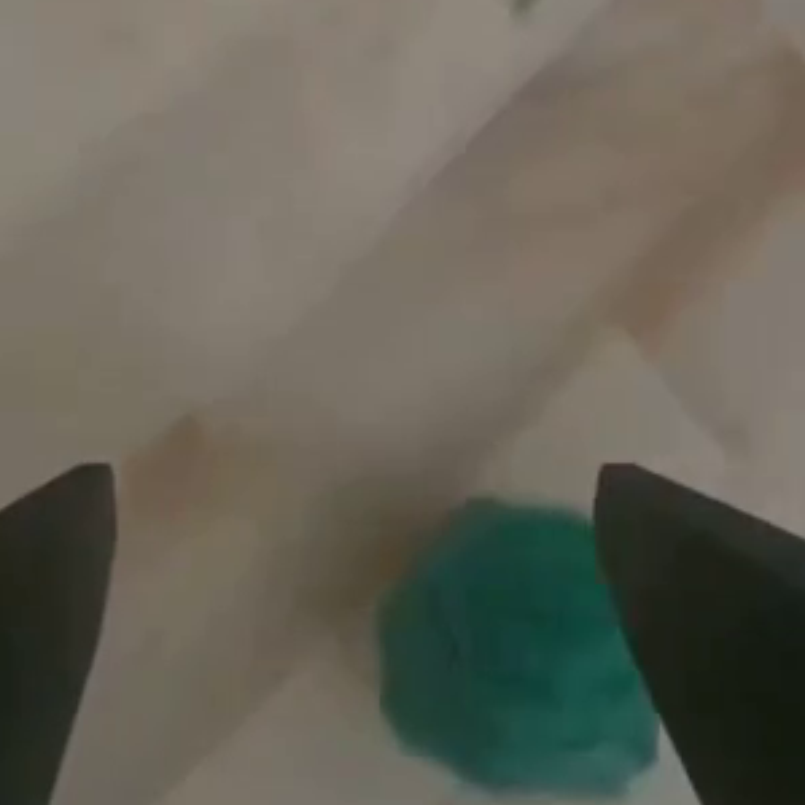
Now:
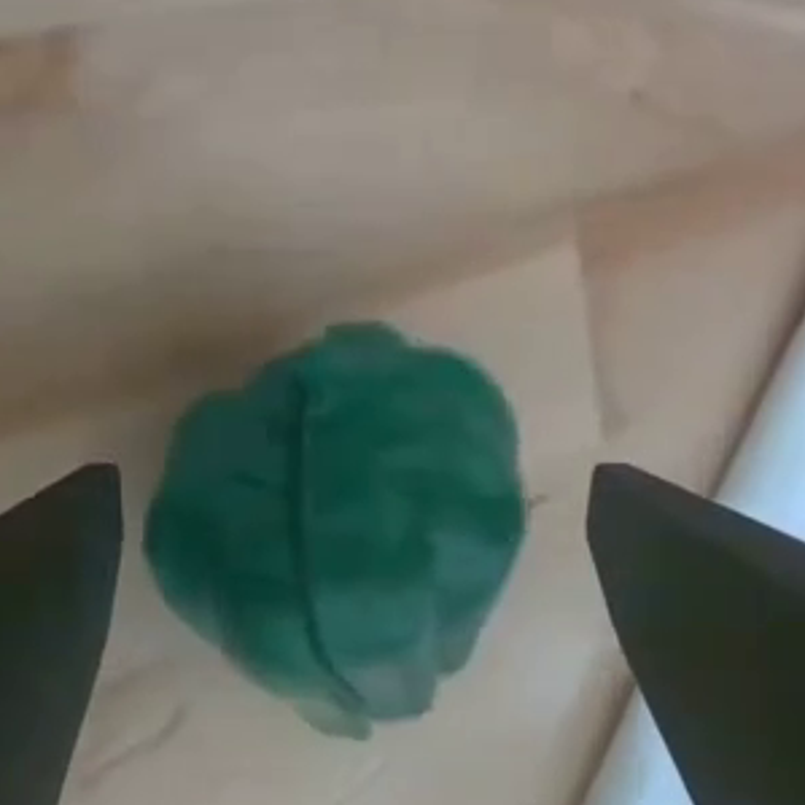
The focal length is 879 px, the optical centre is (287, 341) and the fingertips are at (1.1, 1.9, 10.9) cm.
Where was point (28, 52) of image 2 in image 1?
[165, 449]
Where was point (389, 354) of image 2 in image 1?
[495, 528]
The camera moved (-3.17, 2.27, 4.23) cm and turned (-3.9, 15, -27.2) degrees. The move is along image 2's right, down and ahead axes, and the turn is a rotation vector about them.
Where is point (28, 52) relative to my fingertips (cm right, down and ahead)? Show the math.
In image 1: (165, 449)
Lens distortion: small
Without the rotation = (165, 449) rotated by (3.9, -15, 27.2) degrees = (-100, 267)
Parallax in y = 267 − 52 = 215 px
Pixels from centre = 267 − 341 = -74 px
Depth = (focal length × move down − pixels from centre × move ahead) / parallax = (879 × 2.27 − (-74) × 4.23) / 215 = (1995.33 − (-313.02)) / 215 = 2308.35 / 215 = 10.7 cm
Right of the camera = (x − centre x) × depth / focal length = (28 − 287) × 10.7 / 879 = -3.2 cm
Down from the camera = (y − centre y) × depth / focal length = (52 − 341) × 10.7 / 879 = -3.5 cm
Offset = (right, down, depth) − fingertips = (-3.2, -3.5, 10.7) − (1.1, 1.9, 10.9) = (-4.3, -5.4, -0.2) cm
Would closing now pinch that exact spot? no
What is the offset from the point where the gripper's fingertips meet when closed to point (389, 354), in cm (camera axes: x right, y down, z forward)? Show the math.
In image 1: (495, 528)
Lens distortion: small
Without the rotation = (495, 528) rotated by (3.9, -15, 27.2) degrees = (177, 485)
Parallax in x = 177 − 389 = -212 px
Pixels from centre = 177 − 287 = -110 px
Depth = (focal length × move right − pixels from centre × move ahead) / parallax = (879 × (-3.17) − (-110) × 4.23) / (-212) = (-2786.43 − (-465.3)) / (-212) = -2321.13 / (-212) = 10.9 cm
Right of the camera = (x − centre x) × depth / focal length = (389 − 287) × 10.9 / 879 = 1.3 cm
Down from the camera = (y − centre y) × depth / focal length = (354 − 341) × 10.9 / 879 = 0.2 cm
Offset = (right, down, depth) − fingertips = (1.3, 0.2, 10.9) − (1.1, 1.9, 10.9) = (0.2, -1.7, 0.0) cm
Would closing now pinch that exact spot? maybe
